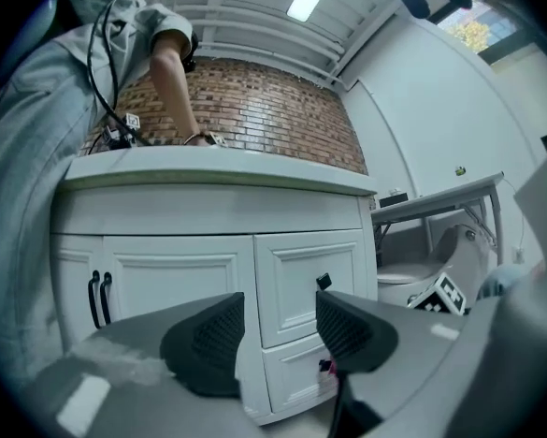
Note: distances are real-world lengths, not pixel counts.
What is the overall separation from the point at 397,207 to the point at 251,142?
88.0 centimetres

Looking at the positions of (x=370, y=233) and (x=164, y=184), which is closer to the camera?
(x=164, y=184)

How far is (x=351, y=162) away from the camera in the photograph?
1.136m

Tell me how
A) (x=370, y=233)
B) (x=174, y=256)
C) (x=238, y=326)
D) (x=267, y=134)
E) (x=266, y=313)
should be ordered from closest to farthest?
(x=238, y=326)
(x=174, y=256)
(x=266, y=313)
(x=370, y=233)
(x=267, y=134)

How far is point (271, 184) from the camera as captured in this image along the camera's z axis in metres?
0.276

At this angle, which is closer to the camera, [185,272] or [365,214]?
[185,272]

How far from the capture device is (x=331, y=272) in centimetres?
29.0

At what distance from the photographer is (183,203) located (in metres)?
0.224

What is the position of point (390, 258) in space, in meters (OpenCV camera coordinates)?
(0.928, 0.318, 0.905)

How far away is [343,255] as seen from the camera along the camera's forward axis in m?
0.307

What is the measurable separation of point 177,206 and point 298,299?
0.287 meters

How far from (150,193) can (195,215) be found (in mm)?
99

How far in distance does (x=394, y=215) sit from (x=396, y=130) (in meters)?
0.996

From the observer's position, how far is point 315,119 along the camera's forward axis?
1101 mm

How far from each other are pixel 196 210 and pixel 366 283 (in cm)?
42.8

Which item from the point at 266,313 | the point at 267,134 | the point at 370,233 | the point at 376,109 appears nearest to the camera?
the point at 266,313

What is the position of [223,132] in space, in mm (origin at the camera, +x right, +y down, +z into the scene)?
(-325, -553, 794)

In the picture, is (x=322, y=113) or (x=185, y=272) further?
(x=322, y=113)

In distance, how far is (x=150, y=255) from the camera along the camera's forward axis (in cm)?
18.9

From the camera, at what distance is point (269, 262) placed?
0.814ft

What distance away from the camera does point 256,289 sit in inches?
9.22

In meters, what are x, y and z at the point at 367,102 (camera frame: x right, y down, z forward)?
(1.009, -1.263, 1.082)

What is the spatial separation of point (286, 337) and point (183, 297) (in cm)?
20.4
